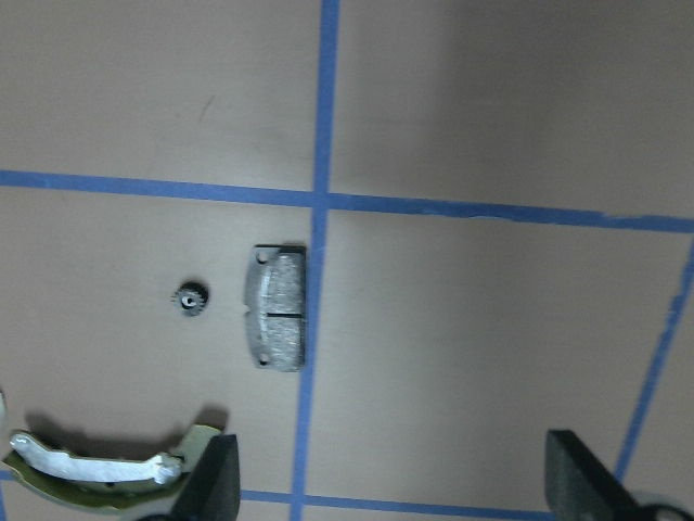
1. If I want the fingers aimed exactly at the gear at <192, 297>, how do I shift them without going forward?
Left: 11.6 centimetres, then up: 1.5 centimetres
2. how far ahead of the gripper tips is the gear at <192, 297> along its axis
16.8 centimetres
